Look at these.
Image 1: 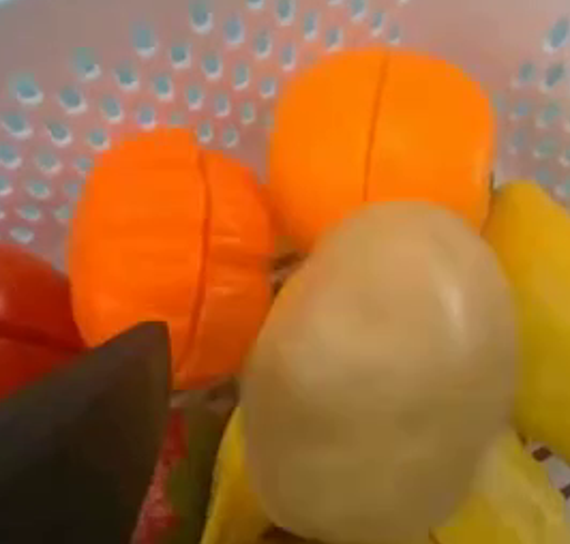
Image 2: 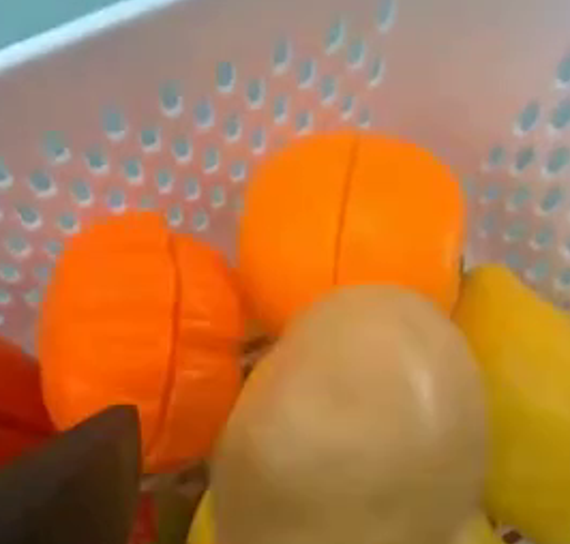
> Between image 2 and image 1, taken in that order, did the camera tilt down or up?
down
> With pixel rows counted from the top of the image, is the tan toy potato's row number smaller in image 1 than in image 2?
yes
